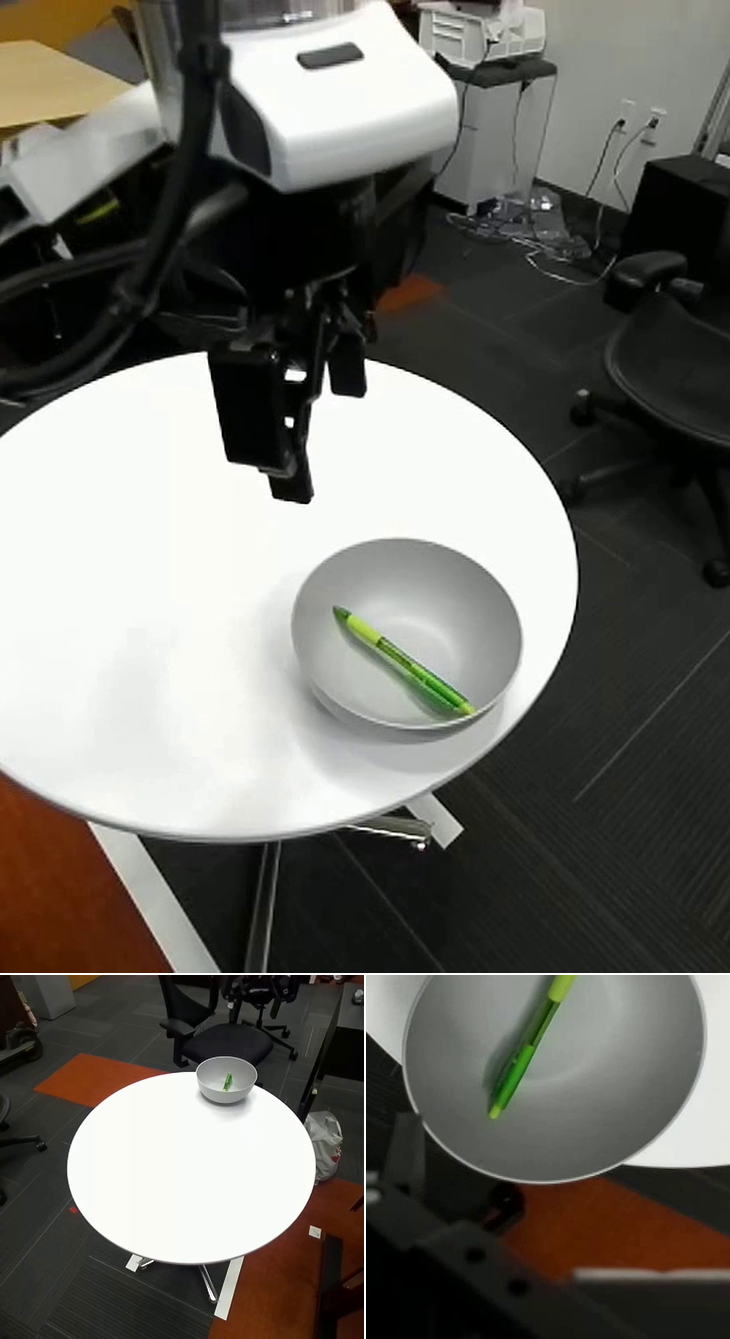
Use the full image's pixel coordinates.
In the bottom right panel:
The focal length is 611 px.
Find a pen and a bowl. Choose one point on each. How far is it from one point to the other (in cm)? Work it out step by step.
Pen: at (541, 1021), depth ≈ 36.8 cm
Bowl: at (626, 1092), depth ≈ 38.9 cm
Offset in the image plane ≈ 7.2 cm
Depth offset = 38.9 - 36.8 = 2.1 cm
Total distance = √(offset in the image plane² + depth offset²) = √(7.2² + 2.1²) = 7.5 cm
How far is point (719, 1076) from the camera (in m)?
0.430
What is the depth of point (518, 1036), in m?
0.397
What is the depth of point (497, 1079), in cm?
39.9
